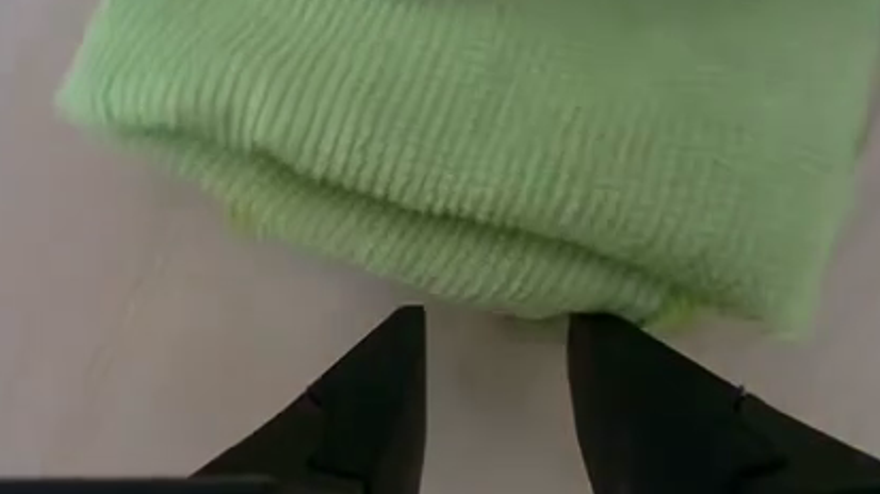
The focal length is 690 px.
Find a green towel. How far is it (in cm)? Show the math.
Pixel: (531, 111)
Edge pixels: (87, 42), (867, 83)
Size in pixels = sqrt((867 - 87)^2 + (83 - 42)^2) = 781 px
Physical size ≈ 12.2 cm
Distance from the camera = focal length * physical size / size in pixels = 690 * 12.2 / 781 = 10.8 cm
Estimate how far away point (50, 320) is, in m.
0.121
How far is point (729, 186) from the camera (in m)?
0.103
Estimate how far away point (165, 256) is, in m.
0.120
